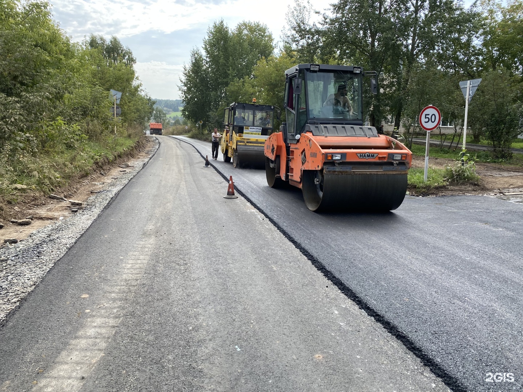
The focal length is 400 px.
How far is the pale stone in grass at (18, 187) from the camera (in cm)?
843.0
